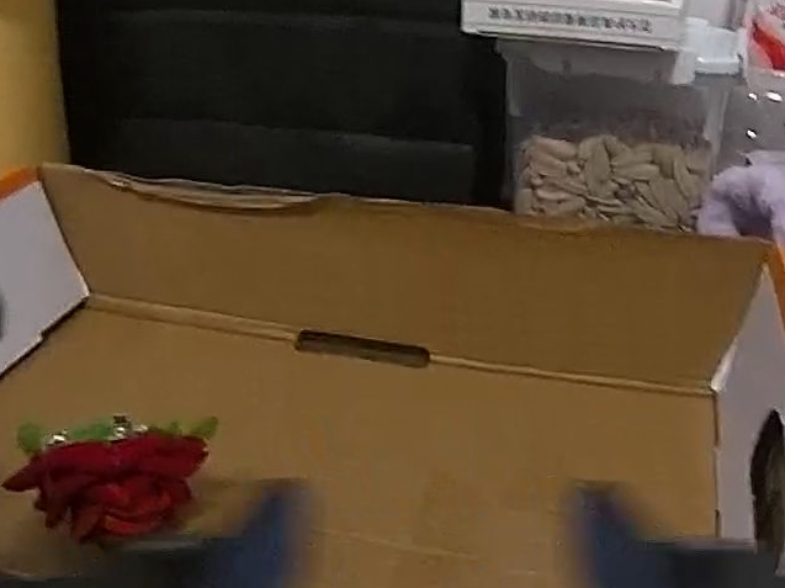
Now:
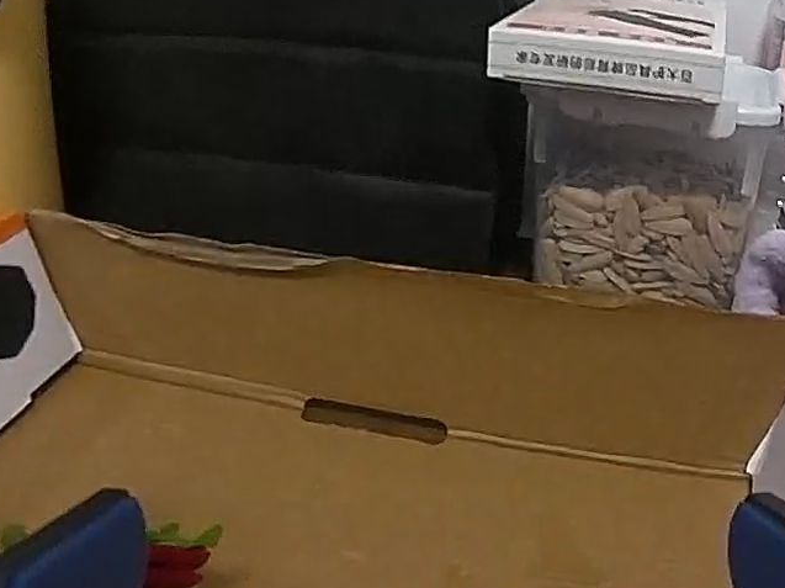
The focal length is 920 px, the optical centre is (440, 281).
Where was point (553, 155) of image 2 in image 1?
[530, 111]
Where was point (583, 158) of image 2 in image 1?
[558, 114]
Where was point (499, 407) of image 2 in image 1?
[479, 333]
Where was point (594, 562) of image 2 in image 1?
[567, 467]
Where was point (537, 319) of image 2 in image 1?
[511, 248]
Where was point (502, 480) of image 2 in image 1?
[482, 399]
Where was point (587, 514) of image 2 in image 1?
[561, 427]
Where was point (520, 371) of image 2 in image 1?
[497, 297]
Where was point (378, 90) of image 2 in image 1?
[365, 54]
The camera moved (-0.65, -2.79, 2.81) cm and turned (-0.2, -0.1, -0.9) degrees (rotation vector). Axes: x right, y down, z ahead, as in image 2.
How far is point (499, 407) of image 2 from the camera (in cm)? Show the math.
In image 1: (479, 333)
Lens distortion: small
Corrected for the turn = (479, 333) rotated by (0.2, 0.1, 0.9) degrees = (480, 330)
Parallax in y = 330 - 407 = -77 px
Pixels from centre = 330 - 281 = 49 px
Depth = (focal length · move down - pixels from centre · move ahead) / parallax = (920 · (-2.79) - 49 · 2.81) / (-77) = (-2566.8 - 137.69) / (-77) = -2704.49 / (-77) = 35.1 cm
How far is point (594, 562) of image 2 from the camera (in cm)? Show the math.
In image 1: (567, 467)
Lens distortion: too large to triangulate
Depth by eye ≈ 29.2 cm
